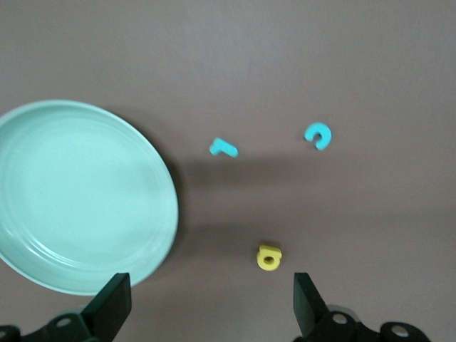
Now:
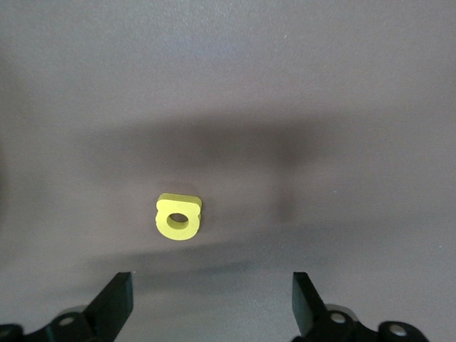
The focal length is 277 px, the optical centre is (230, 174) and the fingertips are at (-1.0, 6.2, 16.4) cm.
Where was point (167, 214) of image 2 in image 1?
[263, 257]
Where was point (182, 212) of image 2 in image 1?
[270, 255]
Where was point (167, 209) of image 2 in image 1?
[263, 254]
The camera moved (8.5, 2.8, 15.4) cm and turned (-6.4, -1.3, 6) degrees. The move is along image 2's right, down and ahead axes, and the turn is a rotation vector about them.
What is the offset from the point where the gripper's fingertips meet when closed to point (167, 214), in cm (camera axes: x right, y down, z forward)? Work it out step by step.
Same point in image 1: (263, 257)
Lens distortion: small
Without the rotation = (263, 257) rotated by (6.4, 1.3, -6) degrees = (275, 220)
Disparity in x = 275 - 167 = 108 px
Pixels from centre = 275 - 230 = 45 px
Depth = (focal length · move right - pixels from centre · move ahead) / disparity = (277 · 8.5 - 45 · 15.4) / 108 = (2354.5 - 693) / 108 = 1661.5 / 108 = 15.4 cm
Right of the camera = (x - centre x) · depth / focal length = (167 - 230) · 15.4 / 277 = -3.5 cm
Down from the camera = (y - centre y) · depth / focal length = (214 - 174) · 15.4 / 277 = 2.2 cm
Offset = (right, down, depth) - fingertips = (-3.5, 2.2, 15.4) - (-1.0, 6.2, 16.4) = (-2.5, -4.0, -1.0) cm
Is that point where the fingertips would close? no
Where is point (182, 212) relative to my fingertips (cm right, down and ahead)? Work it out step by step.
Same point in image 1: (270, 255)
Lens distortion: small
Without the rotation = (270, 255) rotated by (6.4, 1.3, -6) degrees = (282, 218)
Disparity in x = 282 - 182 = 100 px
Pixels from centre = 282 - 230 = 52 px
Depth = (focal length · move right - pixels from centre · move ahead) / disparity = (277 · 8.5 - 52 · 15.4) / 100 = (2354.5 - 800.8) / 100 = 1553.7 / 100 = 15.5 cm
Right of the camera = (x - centre x) · depth / focal length = (182 - 230) · 15.5 / 277 = -2.7 cm
Down from the camera = (y - centre y) · depth / focal length = (212 - 174) · 15.5 / 277 = 2.1 cm
Offset = (right, down, depth) - fingertips = (-2.7, 2.1, 15.5) - (-1.0, 6.2, 16.4) = (-1.7, -4.1, -0.9) cm
Is that point where the fingertips would close? no
